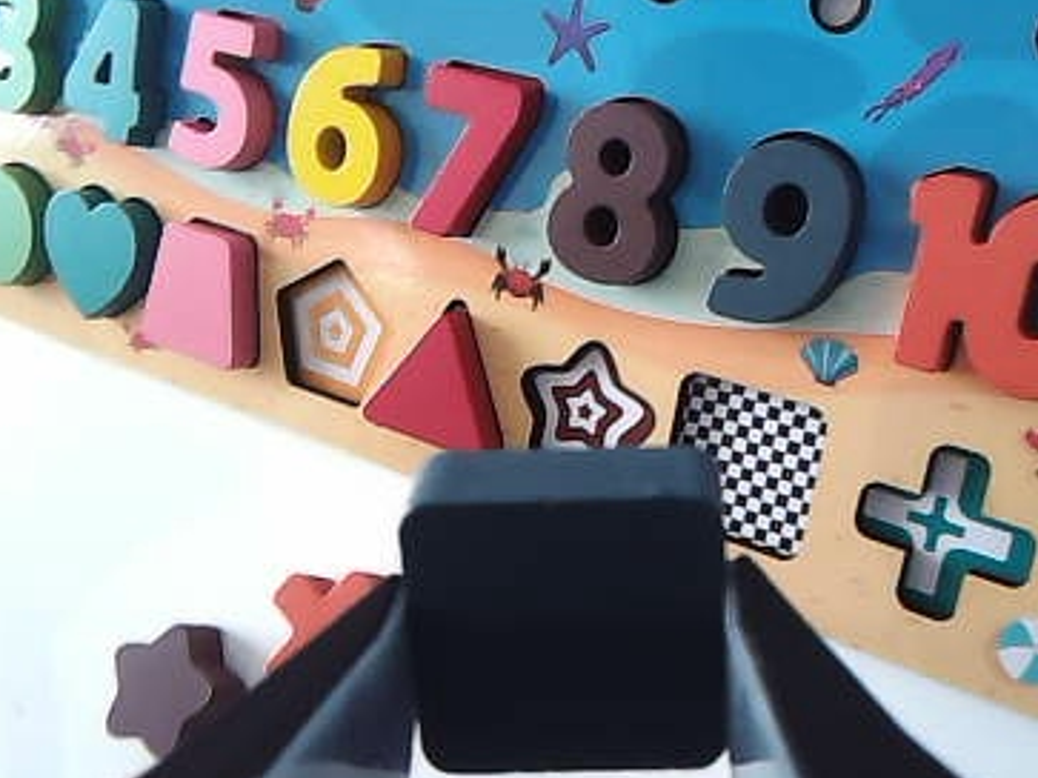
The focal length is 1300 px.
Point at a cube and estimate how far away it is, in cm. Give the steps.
Position in the image: (564, 607)
Edges: (560, 451), (568, 771)
Size in the image = sqrt((568 - 560)^2 + (771 - 451)^2) = 320 px
Physical size: about 2.9 cm
Depth = focal length * physical size / size in the image = 1300 * 2.9 / 320 = 11.8 cm
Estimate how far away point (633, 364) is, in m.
0.286
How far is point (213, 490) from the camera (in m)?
0.345
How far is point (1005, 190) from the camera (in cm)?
24.4
